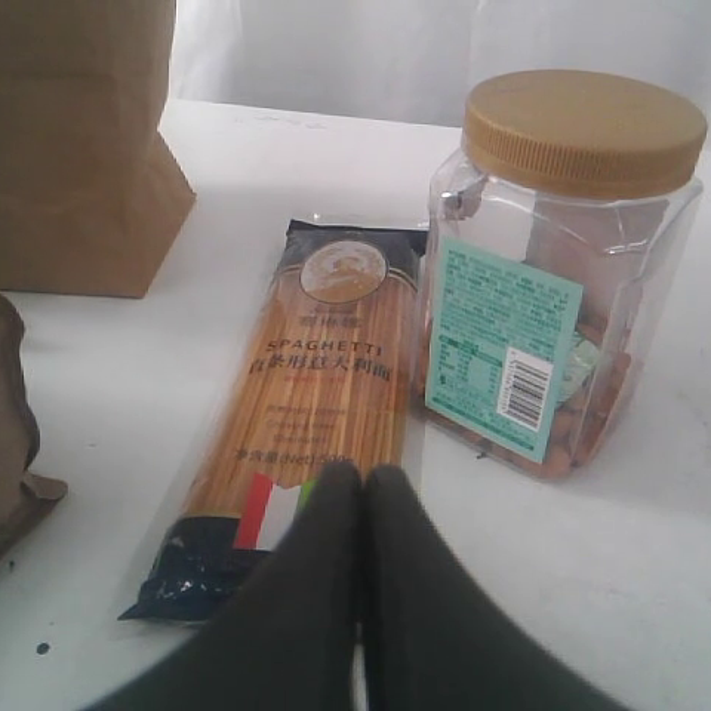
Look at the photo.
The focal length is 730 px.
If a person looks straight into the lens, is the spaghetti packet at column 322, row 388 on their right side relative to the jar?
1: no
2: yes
2

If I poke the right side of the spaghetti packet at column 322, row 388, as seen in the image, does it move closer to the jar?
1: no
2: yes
1

